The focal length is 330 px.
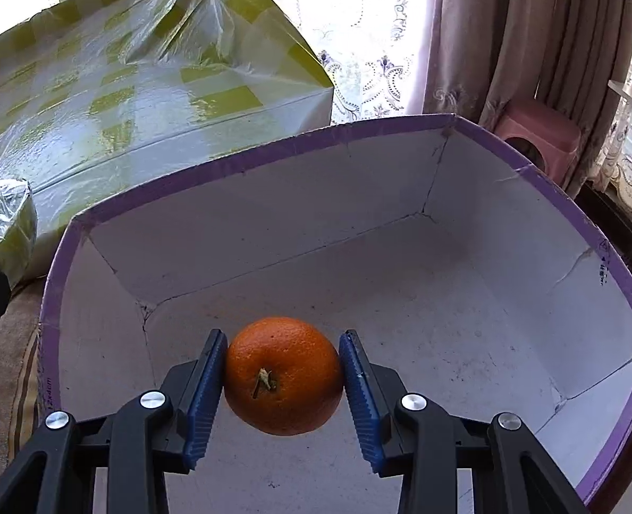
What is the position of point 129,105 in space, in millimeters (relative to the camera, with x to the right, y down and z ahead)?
(-187, -158, 270)

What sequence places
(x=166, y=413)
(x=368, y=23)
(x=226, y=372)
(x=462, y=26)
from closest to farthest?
(x=166, y=413) < (x=226, y=372) < (x=462, y=26) < (x=368, y=23)

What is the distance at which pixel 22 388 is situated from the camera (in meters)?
0.107

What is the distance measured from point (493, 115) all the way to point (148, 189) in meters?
1.060

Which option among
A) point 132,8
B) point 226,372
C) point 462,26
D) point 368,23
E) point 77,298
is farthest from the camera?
point 368,23

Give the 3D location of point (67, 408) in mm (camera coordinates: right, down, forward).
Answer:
(-111, 70, 105)

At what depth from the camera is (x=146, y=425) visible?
62mm

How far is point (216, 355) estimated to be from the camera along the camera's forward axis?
10.0cm

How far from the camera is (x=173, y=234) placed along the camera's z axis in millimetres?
207

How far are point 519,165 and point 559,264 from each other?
0.081m

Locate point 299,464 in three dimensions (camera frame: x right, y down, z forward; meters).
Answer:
(-0.008, 0.135, 0.184)

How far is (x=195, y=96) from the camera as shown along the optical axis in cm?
26.9

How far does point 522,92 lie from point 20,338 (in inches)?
52.32

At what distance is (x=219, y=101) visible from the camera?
257 millimetres

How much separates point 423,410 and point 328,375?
37 mm

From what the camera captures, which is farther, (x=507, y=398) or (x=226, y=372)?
(x=507, y=398)

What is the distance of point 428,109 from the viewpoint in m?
0.983

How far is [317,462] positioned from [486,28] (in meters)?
1.036

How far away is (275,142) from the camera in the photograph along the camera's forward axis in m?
0.199

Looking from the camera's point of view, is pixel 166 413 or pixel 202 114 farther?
pixel 202 114

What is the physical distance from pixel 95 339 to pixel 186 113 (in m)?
0.196

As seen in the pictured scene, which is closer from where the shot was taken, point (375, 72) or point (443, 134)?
point (443, 134)

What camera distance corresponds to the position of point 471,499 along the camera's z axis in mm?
161
